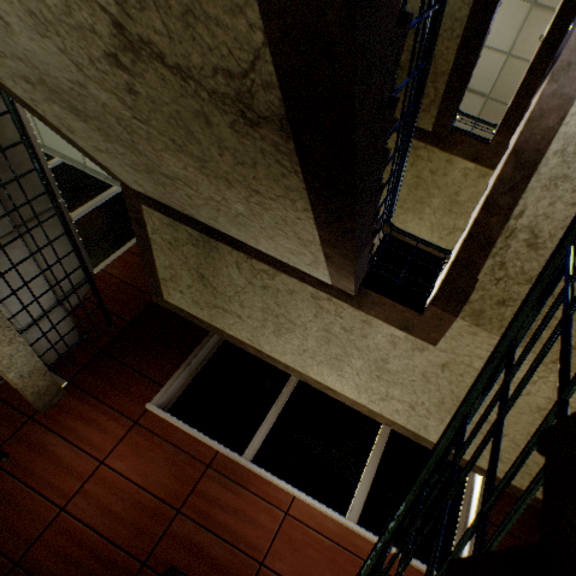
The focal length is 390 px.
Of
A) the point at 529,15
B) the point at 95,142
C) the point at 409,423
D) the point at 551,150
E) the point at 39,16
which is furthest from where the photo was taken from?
the point at 529,15

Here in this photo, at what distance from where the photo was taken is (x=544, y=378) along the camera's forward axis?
301cm

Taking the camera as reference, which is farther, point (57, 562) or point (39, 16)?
point (57, 562)

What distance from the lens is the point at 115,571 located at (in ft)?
12.4

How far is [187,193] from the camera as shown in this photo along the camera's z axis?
294 centimetres

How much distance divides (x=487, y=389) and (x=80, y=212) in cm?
719

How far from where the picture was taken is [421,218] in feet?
21.7

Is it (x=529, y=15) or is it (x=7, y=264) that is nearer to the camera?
(x=7, y=264)

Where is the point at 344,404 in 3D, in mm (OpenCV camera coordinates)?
(784, 1581, 5177)

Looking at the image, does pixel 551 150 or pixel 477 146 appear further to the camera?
pixel 477 146

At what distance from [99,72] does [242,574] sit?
4.28 meters

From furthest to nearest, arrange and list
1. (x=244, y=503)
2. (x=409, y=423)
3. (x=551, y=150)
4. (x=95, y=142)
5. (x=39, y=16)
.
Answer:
(x=409, y=423) > (x=244, y=503) > (x=95, y=142) > (x=551, y=150) > (x=39, y=16)

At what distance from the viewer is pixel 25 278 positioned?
4.04m

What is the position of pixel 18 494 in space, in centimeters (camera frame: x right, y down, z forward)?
(-267, 208, 414)

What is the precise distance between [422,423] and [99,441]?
3.67 meters

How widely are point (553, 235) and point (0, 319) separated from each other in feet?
15.0

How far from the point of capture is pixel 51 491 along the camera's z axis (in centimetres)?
417

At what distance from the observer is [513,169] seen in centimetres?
270

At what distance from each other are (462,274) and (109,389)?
13.9 feet

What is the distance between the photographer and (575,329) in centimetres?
276

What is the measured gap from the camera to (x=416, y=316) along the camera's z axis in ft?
10.8

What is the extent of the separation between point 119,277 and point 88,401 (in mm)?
1910

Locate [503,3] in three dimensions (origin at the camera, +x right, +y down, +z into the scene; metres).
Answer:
(4.73, -6.23, 8.05)
